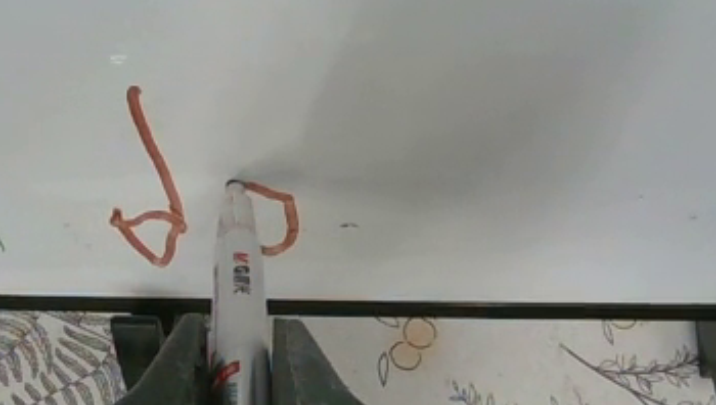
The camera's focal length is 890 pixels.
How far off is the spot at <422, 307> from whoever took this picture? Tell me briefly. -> The scene depth at the spot at <422, 307> is 9.5 inches.
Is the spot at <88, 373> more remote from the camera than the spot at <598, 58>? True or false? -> True.
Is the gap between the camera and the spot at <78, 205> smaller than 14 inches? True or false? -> True.
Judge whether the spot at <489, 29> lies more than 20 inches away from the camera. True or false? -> False.
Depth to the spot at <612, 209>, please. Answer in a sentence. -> In camera coordinates, the spot at <612, 209> has a depth of 8.6 inches.
